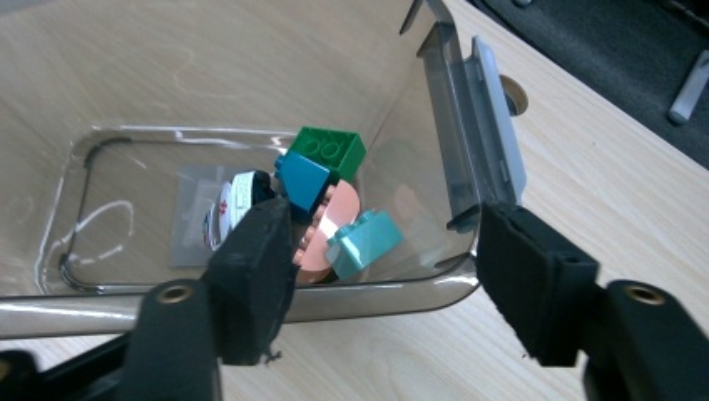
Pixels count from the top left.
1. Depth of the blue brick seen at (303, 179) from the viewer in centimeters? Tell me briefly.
22.6cm.
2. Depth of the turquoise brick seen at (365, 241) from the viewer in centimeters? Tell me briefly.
18.8cm.
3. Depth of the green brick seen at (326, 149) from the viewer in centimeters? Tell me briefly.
24.7cm.
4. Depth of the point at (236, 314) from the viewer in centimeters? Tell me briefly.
6.9cm.
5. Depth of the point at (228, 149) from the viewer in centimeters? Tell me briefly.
26.1cm.
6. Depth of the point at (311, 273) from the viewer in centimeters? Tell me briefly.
20.8cm.
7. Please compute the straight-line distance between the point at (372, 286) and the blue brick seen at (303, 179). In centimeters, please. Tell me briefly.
About 12.5cm apart.
